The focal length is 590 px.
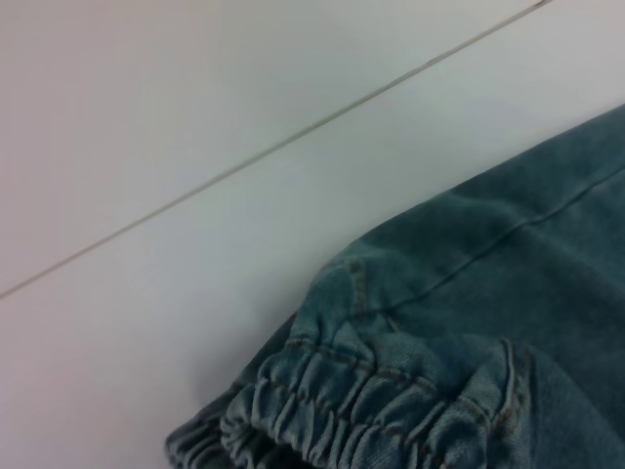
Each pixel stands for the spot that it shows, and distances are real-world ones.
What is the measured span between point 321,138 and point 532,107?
0.463 feet

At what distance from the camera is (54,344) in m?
0.315

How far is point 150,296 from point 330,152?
0.470ft

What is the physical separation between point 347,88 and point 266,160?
0.082 metres

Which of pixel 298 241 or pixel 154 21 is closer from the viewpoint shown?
pixel 298 241

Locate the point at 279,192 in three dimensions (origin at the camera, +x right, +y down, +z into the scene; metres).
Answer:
(-0.016, -0.027, 0.365)

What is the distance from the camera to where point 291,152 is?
0.382 meters

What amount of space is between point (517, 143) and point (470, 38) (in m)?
0.101

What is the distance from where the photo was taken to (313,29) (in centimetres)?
44.2

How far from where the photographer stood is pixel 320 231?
1.148 feet

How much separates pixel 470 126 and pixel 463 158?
0.091 feet

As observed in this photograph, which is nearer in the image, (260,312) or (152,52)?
(260,312)

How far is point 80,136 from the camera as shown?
0.393 m

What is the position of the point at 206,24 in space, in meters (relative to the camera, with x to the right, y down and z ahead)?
(-0.074, -0.159, 0.449)

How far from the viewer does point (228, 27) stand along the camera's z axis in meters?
0.446

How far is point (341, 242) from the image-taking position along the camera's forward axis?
0.344 metres

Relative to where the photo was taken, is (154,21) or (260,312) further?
(154,21)

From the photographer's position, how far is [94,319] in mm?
322

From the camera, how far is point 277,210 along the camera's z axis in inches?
14.10

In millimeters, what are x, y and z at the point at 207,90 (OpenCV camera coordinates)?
(-68, -102, 413)

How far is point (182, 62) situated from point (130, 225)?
5.53 inches
